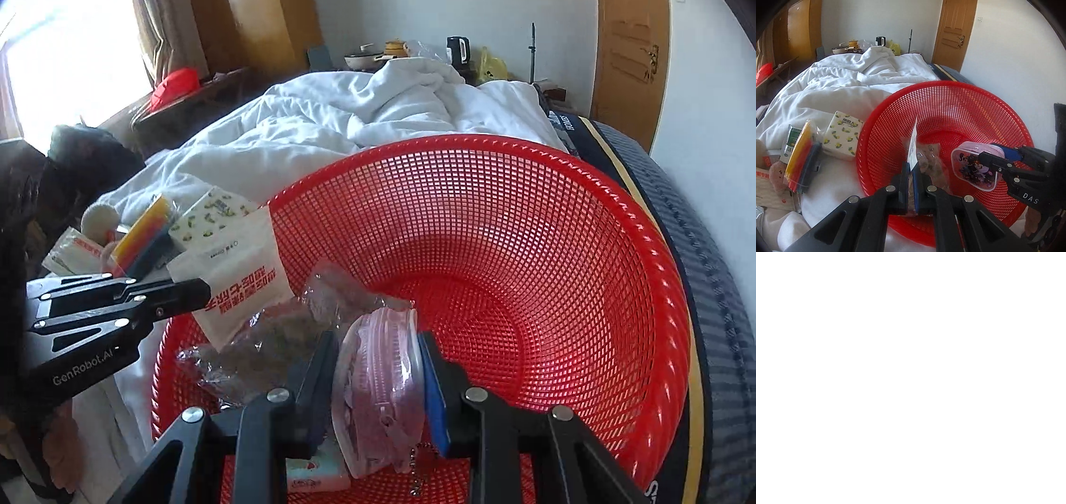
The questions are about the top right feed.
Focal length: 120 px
* **the rumpled duvet at (842,81) compared to the surface at (865,48), nearer:** rumpled duvet at (842,81)
* **the lemon-print tissue pack at (841,136) compared to the surface at (853,59), nearer:** lemon-print tissue pack at (841,136)
* **the surface at (847,147) compared to the surface at (888,204), nearer:** surface at (888,204)
